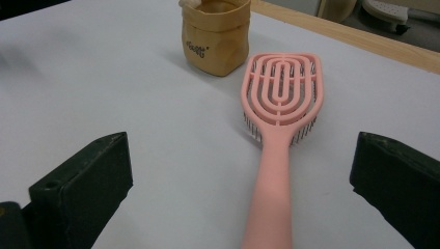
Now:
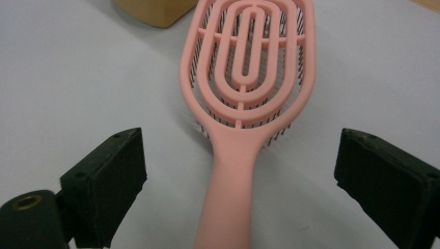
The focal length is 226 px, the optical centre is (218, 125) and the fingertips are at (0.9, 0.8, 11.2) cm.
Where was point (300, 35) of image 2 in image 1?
[313, 74]
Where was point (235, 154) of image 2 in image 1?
[277, 139]
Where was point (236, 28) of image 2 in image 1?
[272, 73]
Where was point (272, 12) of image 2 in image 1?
[294, 64]
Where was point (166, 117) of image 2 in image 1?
[227, 128]
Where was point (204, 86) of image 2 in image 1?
[256, 102]
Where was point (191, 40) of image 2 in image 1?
[247, 79]
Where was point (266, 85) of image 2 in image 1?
[293, 101]
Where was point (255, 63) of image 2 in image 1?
[286, 90]
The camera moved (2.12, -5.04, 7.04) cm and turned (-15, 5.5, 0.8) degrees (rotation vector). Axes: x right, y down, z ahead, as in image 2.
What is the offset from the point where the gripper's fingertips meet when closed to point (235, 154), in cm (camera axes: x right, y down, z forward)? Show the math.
In image 1: (277, 139)
Lens distortion: small
With the camera's turn undone = (277, 139) rotated by (15, -5.5, -0.8) degrees = (255, 79)
Disparity in y = 79 - 154 = -75 px
Pixels from centre = 79 - 125 = -46 px
Depth = (focal length * move down - pixels from centre * move ahead) / disparity = (226 * (-5.04) - (-46) * 7.04) / (-75) = (-1139.04 - (-323.84)) / (-75) = -815.2 / (-75) = 10.9 cm
Right of the camera = (x - centre x) * depth / focal length = (235 - 218) * 10.9 / 226 = 0.8 cm
Down from the camera = (y - centre y) * depth / focal length = (154 - 125) * 10.9 / 226 = 1.4 cm
Offset = (right, down, depth) - fingertips = (0.8, 1.4, 10.9) - (0.9, 0.8, 11.2) = (-0.1, 0.6, -0.3) cm
If I closed now, would that point be between the fingertips? yes
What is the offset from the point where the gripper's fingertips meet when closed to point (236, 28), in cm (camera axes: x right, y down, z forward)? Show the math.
In image 1: (272, 73)
Lens distortion: small
With the camera's turn undone = (272, 73) rotated by (15, -5.5, -0.8) degrees = (252, 6)
Disparity in y = 6 - 28 = -22 px
Pixels from centre = 6 - 125 = -119 px
Depth = (focal length * move down - pixels from centre * move ahead) / disparity = (226 * (-5.04) - (-119) * 7.04) / (-22) = (-1139.04 - (-837.76)) / (-22) = -301.28 / (-22) = 13.7 cm
Right of the camera = (x - centre x) * depth / focal length = (236 - 218) * 13.7 / 226 = 1.1 cm
Down from the camera = (y - centre y) * depth / focal length = (28 - 125) * 13.7 / 226 = -5.9 cm
Offset = (right, down, depth) - fingertips = (1.1, -5.9, 13.7) - (0.9, 0.8, 11.2) = (0.2, -6.7, 2.5) cm
If I closed now, would that point be between the fingertips? no
